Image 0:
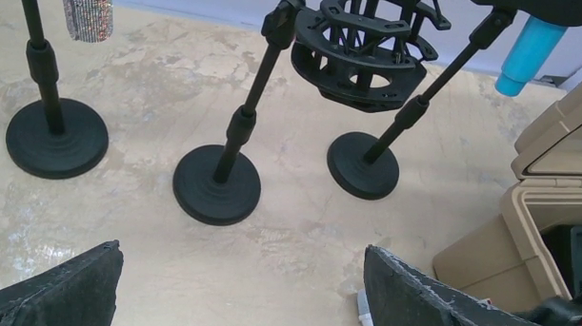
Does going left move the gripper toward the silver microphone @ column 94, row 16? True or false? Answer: true
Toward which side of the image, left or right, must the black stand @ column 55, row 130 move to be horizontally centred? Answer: right
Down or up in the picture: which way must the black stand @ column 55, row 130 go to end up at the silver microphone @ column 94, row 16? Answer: up
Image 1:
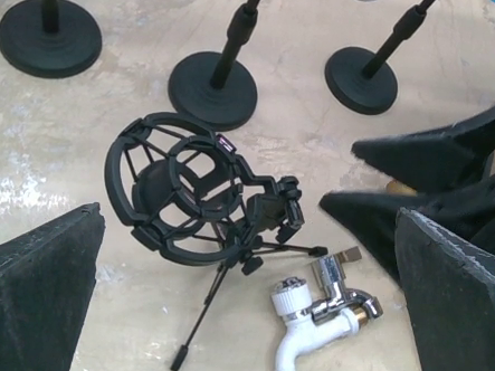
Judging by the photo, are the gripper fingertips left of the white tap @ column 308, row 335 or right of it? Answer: left
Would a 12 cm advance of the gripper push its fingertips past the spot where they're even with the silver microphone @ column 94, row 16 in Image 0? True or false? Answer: false
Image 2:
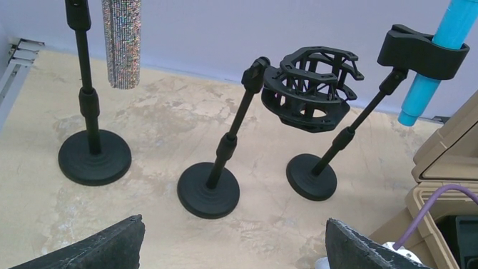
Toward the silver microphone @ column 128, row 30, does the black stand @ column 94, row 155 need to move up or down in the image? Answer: up
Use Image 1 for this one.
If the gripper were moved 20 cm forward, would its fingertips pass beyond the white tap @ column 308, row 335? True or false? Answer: true
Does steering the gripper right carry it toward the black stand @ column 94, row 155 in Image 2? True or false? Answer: false
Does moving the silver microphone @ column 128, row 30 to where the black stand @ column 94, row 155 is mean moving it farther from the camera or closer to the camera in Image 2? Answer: farther
